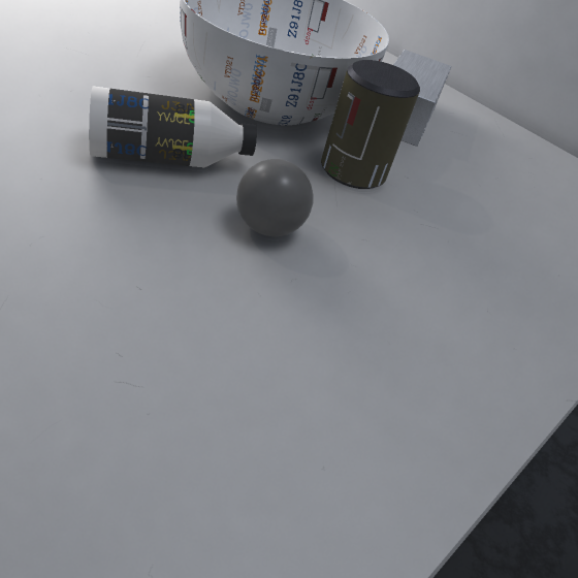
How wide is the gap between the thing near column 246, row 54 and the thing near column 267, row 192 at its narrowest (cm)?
11.7
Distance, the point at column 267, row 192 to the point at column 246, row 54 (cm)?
18.1
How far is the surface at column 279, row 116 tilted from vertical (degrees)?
44
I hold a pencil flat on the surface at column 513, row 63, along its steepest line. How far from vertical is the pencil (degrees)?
0
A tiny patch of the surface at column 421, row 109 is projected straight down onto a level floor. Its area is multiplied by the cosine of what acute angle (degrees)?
90
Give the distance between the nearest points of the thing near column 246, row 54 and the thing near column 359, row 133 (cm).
0.7
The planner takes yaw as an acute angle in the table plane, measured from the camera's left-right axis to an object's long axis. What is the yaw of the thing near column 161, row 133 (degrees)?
9
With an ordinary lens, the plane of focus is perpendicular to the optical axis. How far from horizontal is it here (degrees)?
49
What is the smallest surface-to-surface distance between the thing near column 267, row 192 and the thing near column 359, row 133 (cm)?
8.9
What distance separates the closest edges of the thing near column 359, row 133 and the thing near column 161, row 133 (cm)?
8.1
